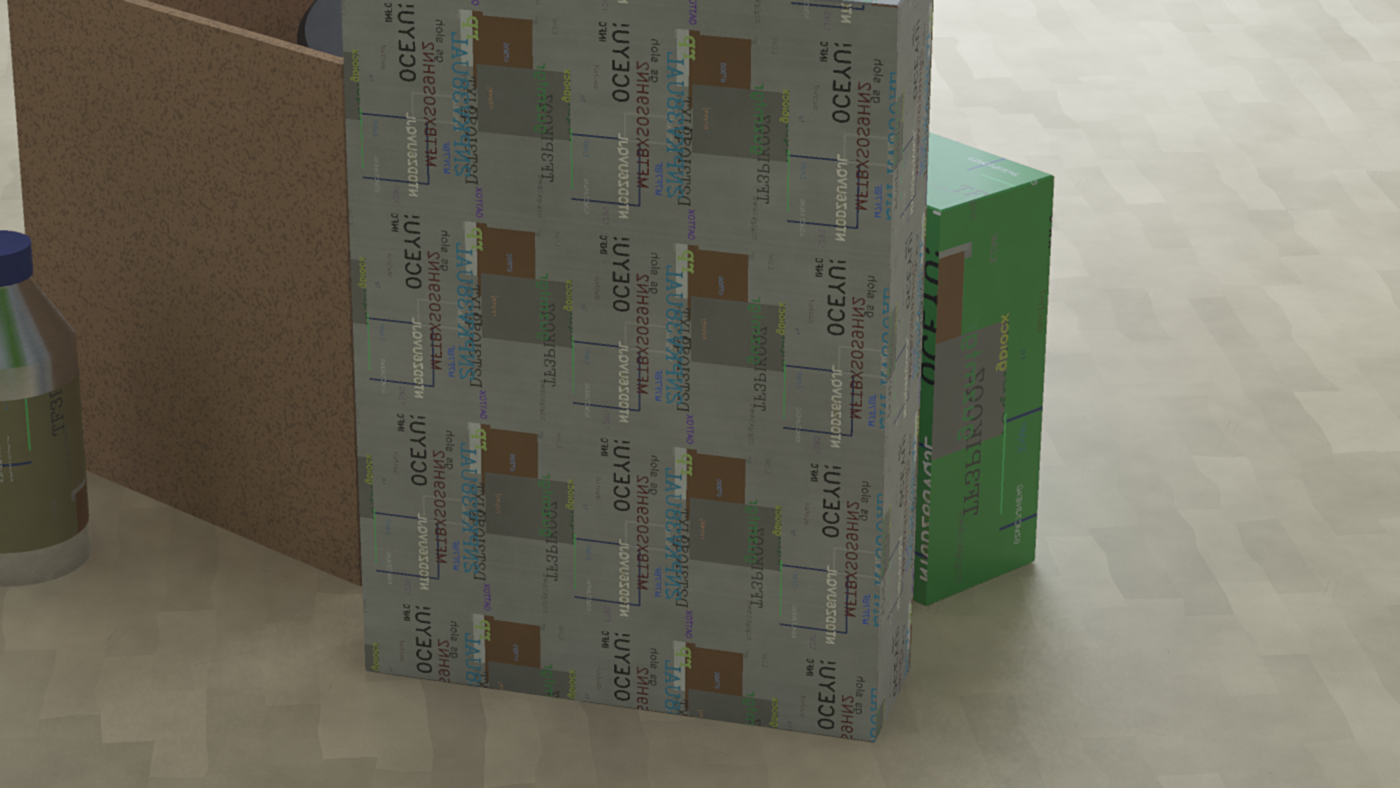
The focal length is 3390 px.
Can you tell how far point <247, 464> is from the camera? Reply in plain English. Depth: 4.6 feet.
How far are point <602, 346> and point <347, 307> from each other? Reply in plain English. The distance is about 0.5 feet.
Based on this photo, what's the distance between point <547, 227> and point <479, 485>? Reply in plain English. 0.4 feet
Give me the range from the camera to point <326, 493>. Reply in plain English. 4.5 feet, roughly.
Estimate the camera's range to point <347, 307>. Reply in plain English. Maybe 4.3 feet.
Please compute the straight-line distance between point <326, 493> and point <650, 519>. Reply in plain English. About 0.6 feet apart.
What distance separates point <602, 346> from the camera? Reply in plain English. That's 4.0 feet.
